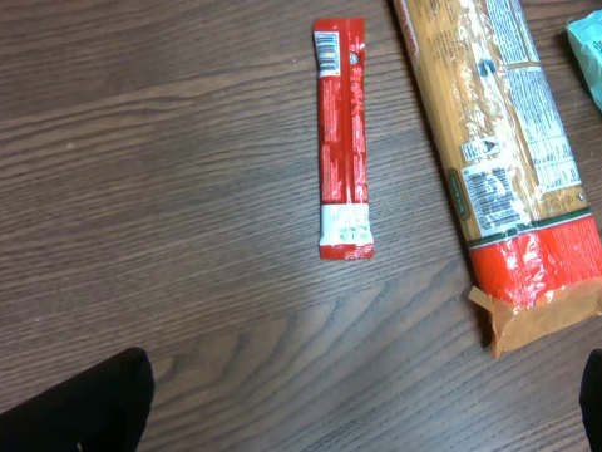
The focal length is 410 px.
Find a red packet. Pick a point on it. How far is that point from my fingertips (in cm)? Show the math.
Where the fingertips would meet: pixel (357, 371), depth ≈ 9.5 cm
Red packet: pixel (348, 240), depth ≈ 25.0 cm
Forward = object depth − fingertip depth = 25.0 − 9.5 = 15.5 cm
Right of the fingertips ≈ -0.7 cm
Down from the fingertips ≈ -2.6 cm
Distance = √(forward² + right² + down²) = √(15.5² + (-0.7)² + (-2.6)²) = 15.7 cm
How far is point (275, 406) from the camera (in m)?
0.240
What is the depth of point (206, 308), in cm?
24.0
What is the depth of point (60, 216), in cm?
23.3
